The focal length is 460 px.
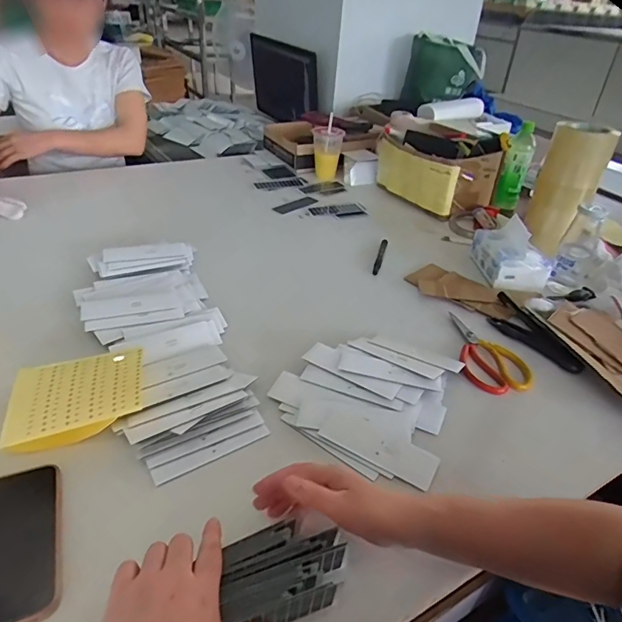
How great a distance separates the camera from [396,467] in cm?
52.1

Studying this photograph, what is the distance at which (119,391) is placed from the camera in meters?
0.54

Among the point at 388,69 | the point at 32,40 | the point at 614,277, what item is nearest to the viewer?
the point at 614,277

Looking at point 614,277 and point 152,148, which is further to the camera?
point 152,148

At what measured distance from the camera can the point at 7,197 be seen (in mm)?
930

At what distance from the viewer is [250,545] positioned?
1.342ft

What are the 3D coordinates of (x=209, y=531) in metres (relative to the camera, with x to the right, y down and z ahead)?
(-0.089, 0.193, 0.411)

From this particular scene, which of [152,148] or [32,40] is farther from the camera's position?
[152,148]

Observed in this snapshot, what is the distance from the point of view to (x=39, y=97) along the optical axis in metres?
1.15

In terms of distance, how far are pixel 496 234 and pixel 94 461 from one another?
2.444 ft

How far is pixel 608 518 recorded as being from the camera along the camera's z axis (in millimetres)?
384

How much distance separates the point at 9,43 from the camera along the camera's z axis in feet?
3.56

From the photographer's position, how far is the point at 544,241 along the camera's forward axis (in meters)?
1.08

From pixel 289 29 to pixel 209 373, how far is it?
1.66 m

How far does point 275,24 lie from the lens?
184.2 centimetres

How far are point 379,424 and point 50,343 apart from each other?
480 millimetres

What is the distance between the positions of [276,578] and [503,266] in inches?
25.59

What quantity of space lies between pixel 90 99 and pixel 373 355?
1.03 meters

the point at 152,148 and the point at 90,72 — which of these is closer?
the point at 90,72

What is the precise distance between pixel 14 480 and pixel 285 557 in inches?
11.58

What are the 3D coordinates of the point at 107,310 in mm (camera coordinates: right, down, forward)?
(-298, -1, 688)

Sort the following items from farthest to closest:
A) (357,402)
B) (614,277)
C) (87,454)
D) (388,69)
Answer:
1. (388,69)
2. (614,277)
3. (357,402)
4. (87,454)

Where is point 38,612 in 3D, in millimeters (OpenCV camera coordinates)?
(-224, 247, 388)
